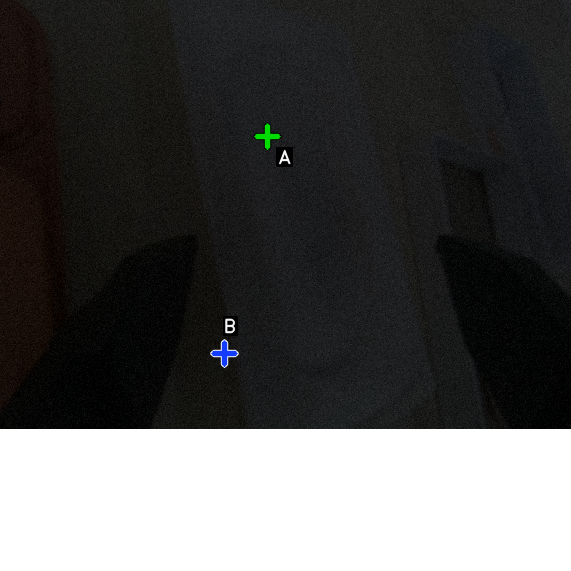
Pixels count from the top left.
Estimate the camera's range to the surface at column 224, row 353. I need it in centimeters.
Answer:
10.8
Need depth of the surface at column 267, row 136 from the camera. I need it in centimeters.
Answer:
14.6
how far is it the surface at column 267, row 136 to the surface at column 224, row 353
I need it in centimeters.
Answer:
8.5
